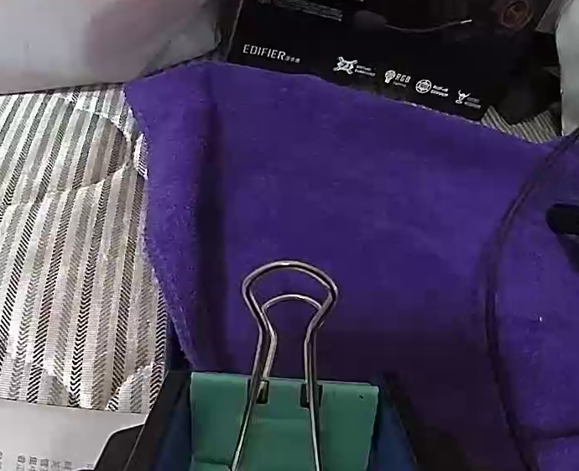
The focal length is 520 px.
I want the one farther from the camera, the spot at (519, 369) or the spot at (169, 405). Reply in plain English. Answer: As for the spot at (519, 369) and the spot at (169, 405), the farther away is the spot at (519, 369).
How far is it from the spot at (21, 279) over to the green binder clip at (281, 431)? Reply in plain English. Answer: Straight-line distance, the spot at (21, 279) to the green binder clip at (281, 431): 13.9 cm.
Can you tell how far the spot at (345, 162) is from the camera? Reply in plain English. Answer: Looking through the camera, the spot at (345, 162) is about 28.4 cm away.
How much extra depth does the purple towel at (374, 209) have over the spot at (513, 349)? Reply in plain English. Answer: The distance from the camera to the purple towel at (374, 209) exceeds that to the spot at (513, 349) by 3.6 cm.
